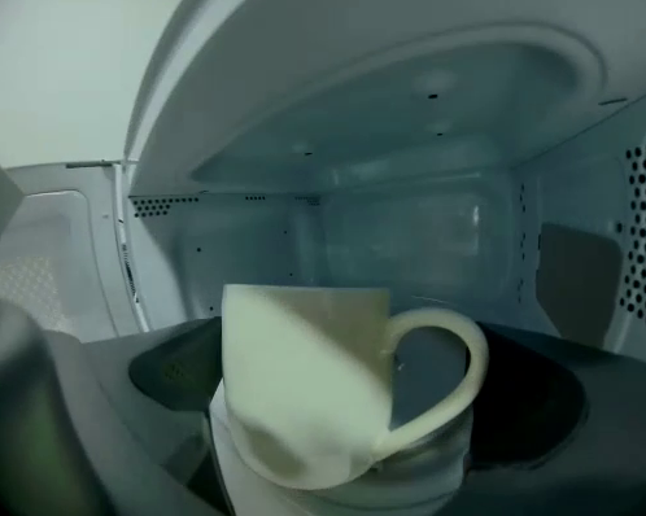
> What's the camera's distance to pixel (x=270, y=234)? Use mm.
255 mm
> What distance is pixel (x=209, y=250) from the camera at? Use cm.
19 cm
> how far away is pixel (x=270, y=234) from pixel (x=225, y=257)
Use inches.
3 in
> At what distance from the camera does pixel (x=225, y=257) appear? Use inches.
8 in
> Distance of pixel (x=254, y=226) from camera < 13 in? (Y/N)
Y
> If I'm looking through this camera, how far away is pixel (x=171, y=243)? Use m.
0.16 m
